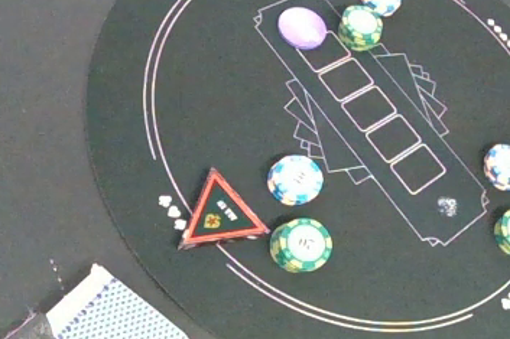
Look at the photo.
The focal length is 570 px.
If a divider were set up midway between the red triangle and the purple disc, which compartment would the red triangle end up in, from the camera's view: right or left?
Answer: left
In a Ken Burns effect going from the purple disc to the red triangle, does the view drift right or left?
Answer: left
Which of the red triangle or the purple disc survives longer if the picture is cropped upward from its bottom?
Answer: the purple disc
